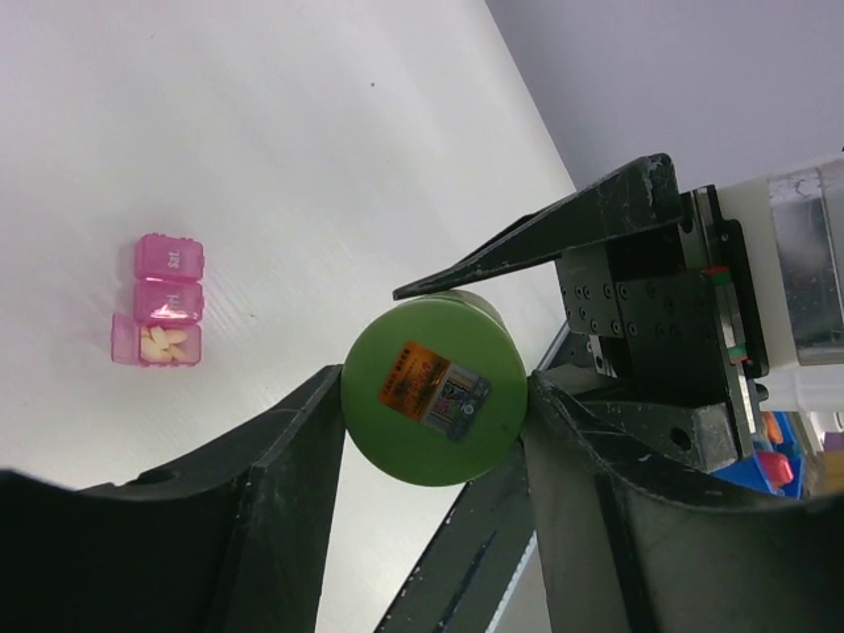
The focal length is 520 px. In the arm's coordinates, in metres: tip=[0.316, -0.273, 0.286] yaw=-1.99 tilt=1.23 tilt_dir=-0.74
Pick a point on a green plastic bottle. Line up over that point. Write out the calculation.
Green plastic bottle: at (435, 383)
Where the gripper would land: (432, 383)
Gap right in the image ≈ -0.009 m
Gap up in the image ≈ -0.002 m
Image right, in the arm's axes = (cos(yaw), sin(yaw)) = (cos(-1.99), sin(-1.99)) = (-0.407, -0.913)
Image up, in the arm's axes = (-sin(yaw), cos(yaw)) = (0.913, -0.407)
Move = gap right × image right + gap up × image up = -0.009 × (-0.407, -0.913) + (-0.002) × (0.913, -0.407) = (0.002, 0.009) m
Target = tip + move = (0.316, -0.273) + (0.002, 0.009) = (0.318, -0.264) m
Length of the move = √(0.002² + 0.009²) = 0.009 m
Already lined up (within 0.02 m)? 0.009 < 0.02, so yes
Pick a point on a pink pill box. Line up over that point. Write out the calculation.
Pink pill box: at (165, 257)
Where the gripper would land: (432, 383)
Gap right in the image ≈ -0.023 m
Gap up in the image ≈ 0.098 m
Image right, in the arm's axes = (cos(yaw), sin(yaw)) = (cos(-1.99), sin(-1.99)) = (-0.407, -0.913)
Image up, in the arm's axes = (-sin(yaw), cos(yaw)) = (0.913, -0.407)
Move = gap right × image right + gap up × image up = -0.023 × (-0.407, -0.913) + 0.098 × (0.913, -0.407) = (0.099, -0.019) m
Target = tip + move = (0.316, -0.273) + (0.099, -0.019) = (0.415, -0.292) m
Length of the move = √(0.099² + (-0.019)²) = 0.101 m
Already lined up (within 0.02 m)? 0.101 ≥ 0.02, so no
